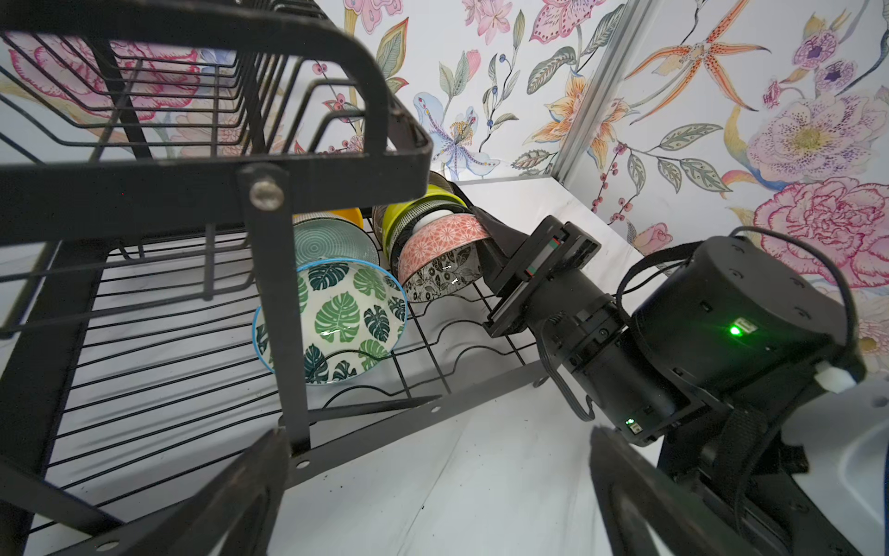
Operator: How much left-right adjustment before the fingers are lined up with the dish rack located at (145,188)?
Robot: 68 mm left.
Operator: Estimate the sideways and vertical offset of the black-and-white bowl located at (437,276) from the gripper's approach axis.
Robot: 1 mm right / 56 mm down.
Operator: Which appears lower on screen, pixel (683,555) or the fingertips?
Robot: Pixel (683,555).
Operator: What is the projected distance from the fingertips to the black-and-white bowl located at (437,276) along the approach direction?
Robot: ~213 mm.
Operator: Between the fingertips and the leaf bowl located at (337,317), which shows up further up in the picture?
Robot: The leaf bowl located at (337,317).
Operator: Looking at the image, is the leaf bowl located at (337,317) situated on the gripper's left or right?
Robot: Left.
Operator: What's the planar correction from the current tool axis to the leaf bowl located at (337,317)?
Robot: 98 mm left / 88 mm down.
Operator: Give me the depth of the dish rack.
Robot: ~73 mm.
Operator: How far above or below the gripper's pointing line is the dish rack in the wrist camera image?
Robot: 71 mm up.
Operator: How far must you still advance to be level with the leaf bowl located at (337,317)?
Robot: ~195 mm.
